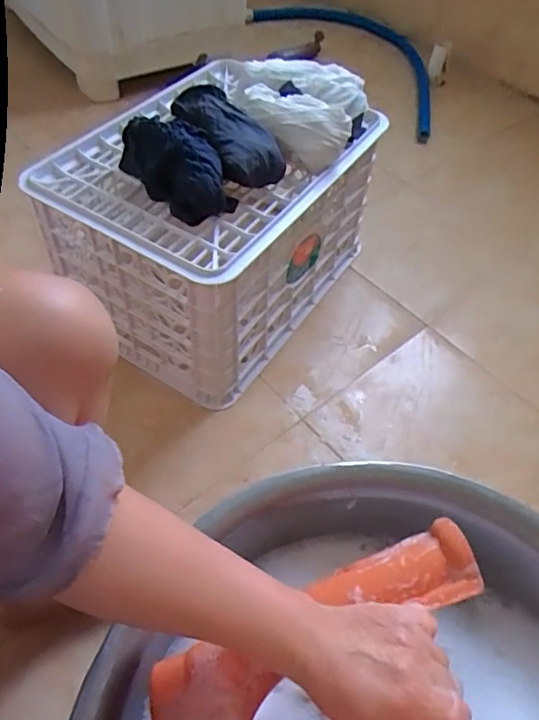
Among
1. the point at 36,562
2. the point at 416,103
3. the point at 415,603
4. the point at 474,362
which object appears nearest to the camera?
the point at 36,562

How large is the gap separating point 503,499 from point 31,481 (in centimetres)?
46.8

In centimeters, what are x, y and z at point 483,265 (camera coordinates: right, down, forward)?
(45.0, -19.8, 110.6)

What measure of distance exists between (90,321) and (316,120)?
1.580ft

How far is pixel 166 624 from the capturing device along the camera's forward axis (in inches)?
13.33

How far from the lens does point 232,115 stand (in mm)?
669

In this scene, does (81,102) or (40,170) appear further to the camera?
(81,102)

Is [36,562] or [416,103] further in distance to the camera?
[416,103]

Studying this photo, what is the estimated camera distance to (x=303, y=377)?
2.772 ft

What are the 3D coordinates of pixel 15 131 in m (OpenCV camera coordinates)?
(-0.563, -0.505, 1.163)

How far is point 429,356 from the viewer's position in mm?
877

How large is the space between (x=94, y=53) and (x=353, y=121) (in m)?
0.83

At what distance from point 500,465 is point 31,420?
2.195 ft

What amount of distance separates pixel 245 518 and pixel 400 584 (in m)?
0.22

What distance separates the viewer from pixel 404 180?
1154 millimetres

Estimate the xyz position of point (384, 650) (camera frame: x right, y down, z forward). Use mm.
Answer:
(74, 186, 337)

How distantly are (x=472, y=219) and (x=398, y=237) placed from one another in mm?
178

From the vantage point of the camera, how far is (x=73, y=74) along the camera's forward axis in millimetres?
1300

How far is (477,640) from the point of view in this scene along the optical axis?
580 mm

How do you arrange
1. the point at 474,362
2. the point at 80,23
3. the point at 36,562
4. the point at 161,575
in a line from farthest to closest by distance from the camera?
the point at 80,23, the point at 474,362, the point at 161,575, the point at 36,562

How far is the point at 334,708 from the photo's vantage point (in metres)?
0.33

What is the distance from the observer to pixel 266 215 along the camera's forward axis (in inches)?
26.51

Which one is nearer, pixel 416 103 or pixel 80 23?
pixel 80 23
